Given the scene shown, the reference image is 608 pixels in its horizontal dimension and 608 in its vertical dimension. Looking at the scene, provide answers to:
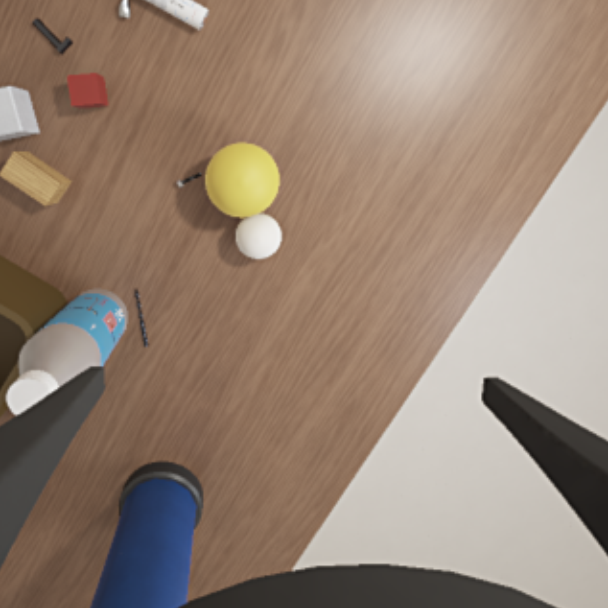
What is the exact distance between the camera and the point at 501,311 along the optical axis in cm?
156.6

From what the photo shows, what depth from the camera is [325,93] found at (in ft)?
1.374

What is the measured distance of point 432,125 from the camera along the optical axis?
44.4 cm

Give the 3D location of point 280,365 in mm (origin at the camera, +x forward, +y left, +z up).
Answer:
(502, 28, -60)

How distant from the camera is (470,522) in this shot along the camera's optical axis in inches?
71.27

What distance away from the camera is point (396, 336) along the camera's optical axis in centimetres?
51.0

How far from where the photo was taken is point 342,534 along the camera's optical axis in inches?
69.11

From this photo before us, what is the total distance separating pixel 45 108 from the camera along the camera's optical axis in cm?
38.5

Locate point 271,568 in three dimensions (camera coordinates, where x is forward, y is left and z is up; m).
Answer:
(0.582, 0.044, -0.299)

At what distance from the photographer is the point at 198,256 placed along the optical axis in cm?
45.1

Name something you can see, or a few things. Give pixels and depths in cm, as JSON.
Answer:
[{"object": "ball", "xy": [257, 236], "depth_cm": 41.1}, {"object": "block", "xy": [35, 177], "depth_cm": 37.7}, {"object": "battery", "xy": [169, 0], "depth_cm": 35.7}, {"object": "bottle", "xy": [68, 346], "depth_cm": 33.8}, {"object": "cube", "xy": [87, 91], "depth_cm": 36.4}]
